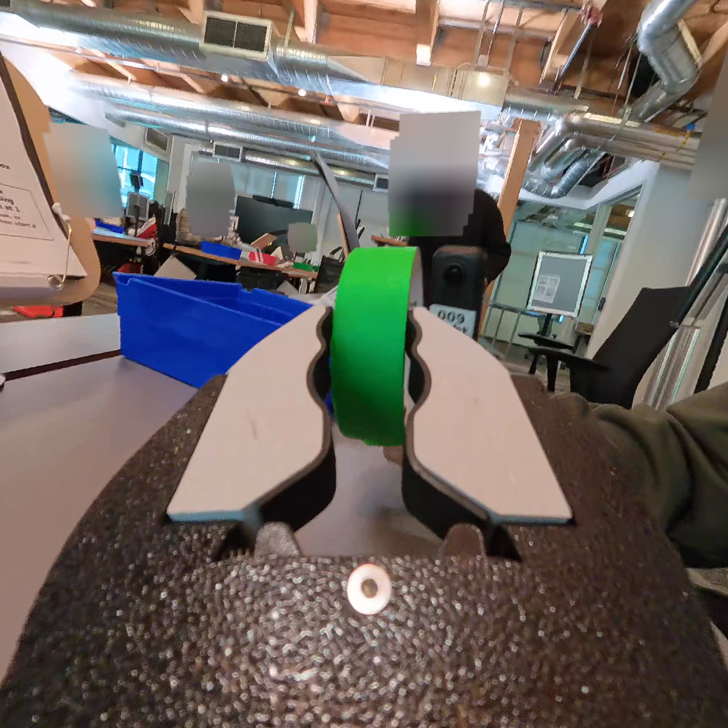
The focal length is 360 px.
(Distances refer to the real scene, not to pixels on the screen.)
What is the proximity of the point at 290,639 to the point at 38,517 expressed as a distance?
0.237 meters

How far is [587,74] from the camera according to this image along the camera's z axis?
335.4 centimetres

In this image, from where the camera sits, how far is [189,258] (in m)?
3.338

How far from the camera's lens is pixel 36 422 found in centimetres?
29.3

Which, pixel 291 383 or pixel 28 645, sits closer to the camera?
pixel 28 645

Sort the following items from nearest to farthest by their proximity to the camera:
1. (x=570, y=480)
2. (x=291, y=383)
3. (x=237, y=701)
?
(x=237, y=701) → (x=570, y=480) → (x=291, y=383)

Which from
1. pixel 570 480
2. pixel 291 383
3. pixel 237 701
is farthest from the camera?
pixel 291 383

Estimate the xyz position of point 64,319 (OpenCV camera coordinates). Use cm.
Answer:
(-45.4, -7.1, 55.7)

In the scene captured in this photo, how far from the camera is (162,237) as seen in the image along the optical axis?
3324mm

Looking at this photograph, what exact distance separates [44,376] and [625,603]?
0.473 meters

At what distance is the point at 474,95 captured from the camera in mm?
3130

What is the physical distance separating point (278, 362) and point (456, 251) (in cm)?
24.1

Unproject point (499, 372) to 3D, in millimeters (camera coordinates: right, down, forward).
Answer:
(35, 2, 93)

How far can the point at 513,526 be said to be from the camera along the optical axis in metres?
0.062

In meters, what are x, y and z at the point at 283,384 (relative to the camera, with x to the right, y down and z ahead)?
(-0.020, 0.004, 0.090)

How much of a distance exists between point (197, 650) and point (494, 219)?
172.6cm

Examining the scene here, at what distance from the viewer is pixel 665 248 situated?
3358mm

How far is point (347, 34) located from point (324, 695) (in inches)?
198.09

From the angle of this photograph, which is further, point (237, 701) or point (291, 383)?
point (291, 383)

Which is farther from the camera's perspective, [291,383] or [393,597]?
[291,383]

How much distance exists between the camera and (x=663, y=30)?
1.997m

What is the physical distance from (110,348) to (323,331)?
1.595ft

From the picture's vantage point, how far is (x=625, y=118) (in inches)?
108.53
